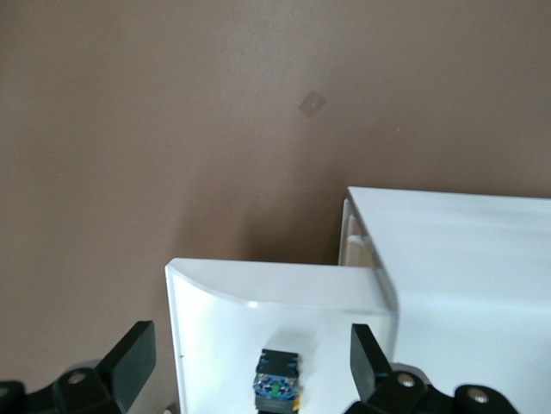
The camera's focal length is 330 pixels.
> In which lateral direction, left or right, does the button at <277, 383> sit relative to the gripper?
right
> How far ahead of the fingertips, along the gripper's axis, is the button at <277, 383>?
about 8.9cm
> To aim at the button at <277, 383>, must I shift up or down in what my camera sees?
down
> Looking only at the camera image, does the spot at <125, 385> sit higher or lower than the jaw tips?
lower
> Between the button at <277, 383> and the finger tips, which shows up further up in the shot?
the finger tips
